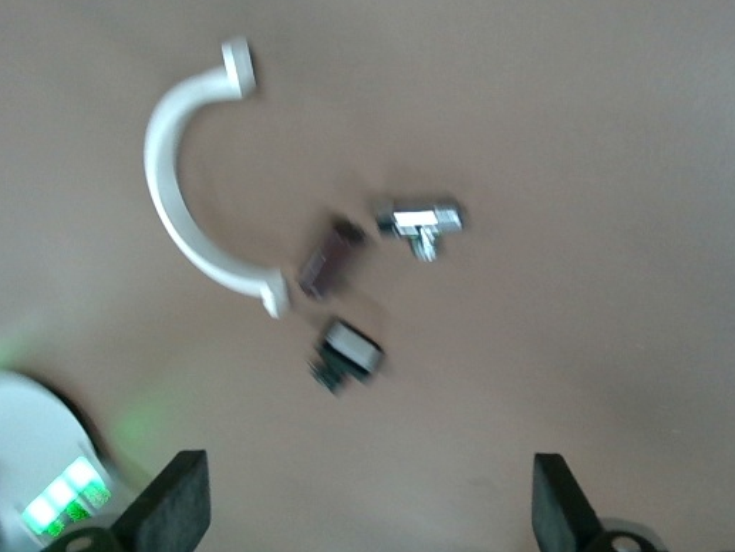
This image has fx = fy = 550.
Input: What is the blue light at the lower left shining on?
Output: The light at the lower left is green, not blue, and it shines from a round white object.
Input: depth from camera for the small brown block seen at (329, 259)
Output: 40.8 centimeters
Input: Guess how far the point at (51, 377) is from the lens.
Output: 60.1 centimeters
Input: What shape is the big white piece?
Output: It is curved like a letter C, with a short block at each end.
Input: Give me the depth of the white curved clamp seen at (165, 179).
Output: 43.2 centimeters
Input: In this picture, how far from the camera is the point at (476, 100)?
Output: 35.0 centimeters
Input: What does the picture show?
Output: A blurry view from above of a white curved piece, a small brown object, a shiny metal T-shaped fitting and another small dark and light piece on a plain brownish surface, with dark gripper fingers at the bottom and a round white object with green lights at the lower left.
